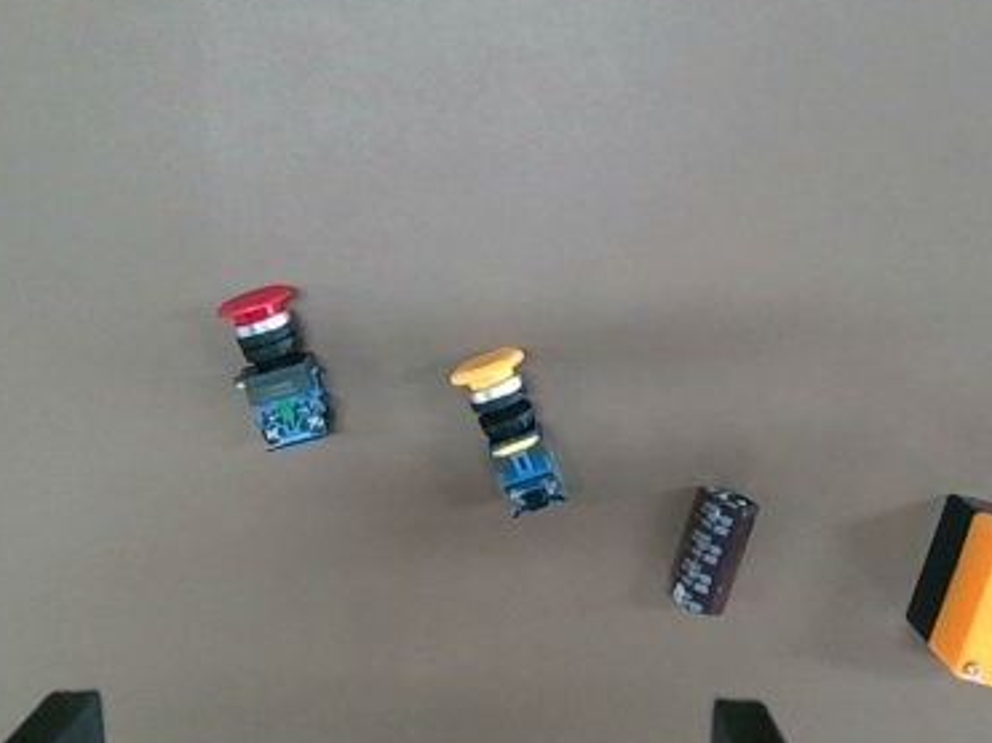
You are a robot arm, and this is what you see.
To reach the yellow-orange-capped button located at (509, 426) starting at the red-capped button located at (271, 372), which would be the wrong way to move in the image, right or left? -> Left
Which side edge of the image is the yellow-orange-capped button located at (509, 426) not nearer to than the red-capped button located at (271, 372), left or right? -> Left
